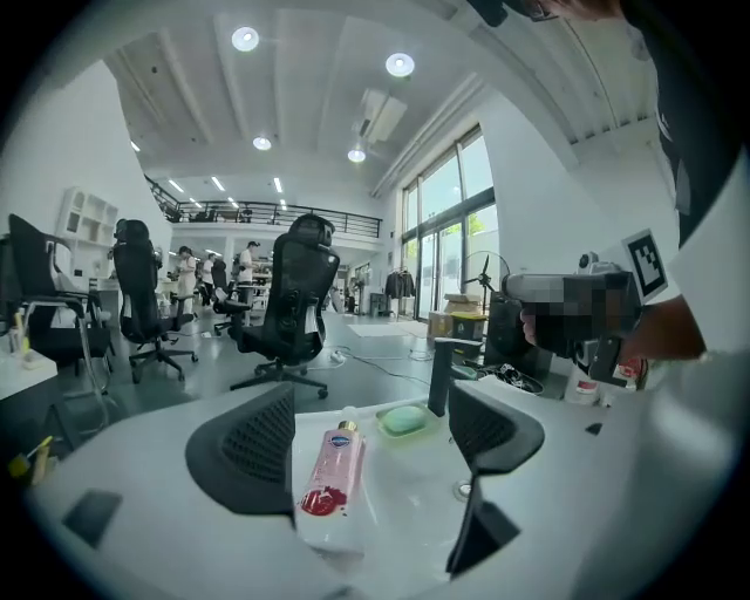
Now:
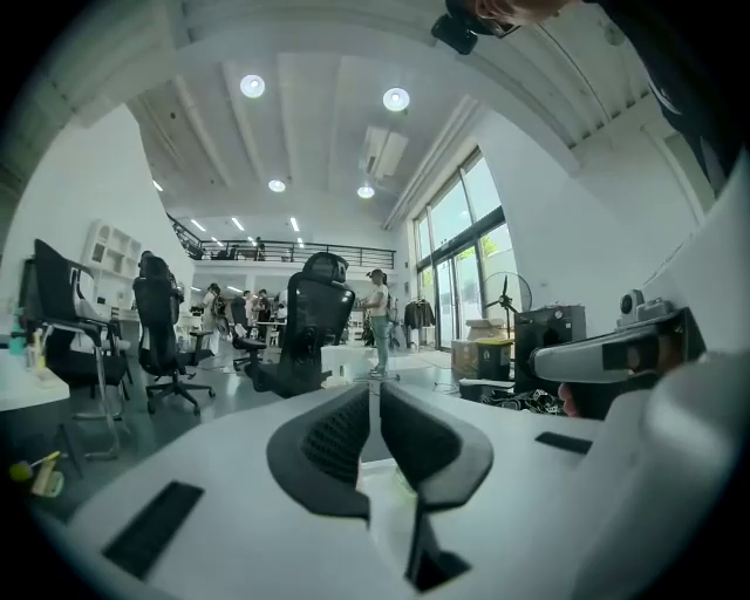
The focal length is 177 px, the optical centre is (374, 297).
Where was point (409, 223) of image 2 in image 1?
[399, 192]
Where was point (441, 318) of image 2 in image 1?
[421, 289]
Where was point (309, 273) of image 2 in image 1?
[295, 236]
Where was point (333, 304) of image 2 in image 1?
[317, 268]
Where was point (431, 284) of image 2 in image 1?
[415, 256]
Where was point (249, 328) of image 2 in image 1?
[229, 292]
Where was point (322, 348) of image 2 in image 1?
[306, 310]
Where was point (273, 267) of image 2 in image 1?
[254, 230]
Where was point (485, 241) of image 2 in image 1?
[472, 220]
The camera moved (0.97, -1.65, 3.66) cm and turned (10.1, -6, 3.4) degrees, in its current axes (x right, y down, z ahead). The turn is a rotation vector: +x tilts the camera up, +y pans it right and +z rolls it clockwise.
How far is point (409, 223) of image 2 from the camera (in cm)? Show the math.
Match in image 1: (399, 192)
Lens distortion: too large to triangulate
Depth by eye ≈ 631.3 cm
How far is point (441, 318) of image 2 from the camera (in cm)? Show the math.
Match in image 1: (421, 289)
Lens distortion: small
Without the rotation = (421, 289) rotated by (-10.1, 6, -3.4) degrees = (442, 317)
Shift in x = 442 - 441 = 1 px, too small to triangulate
Depth by eye ≈ 488.6 cm
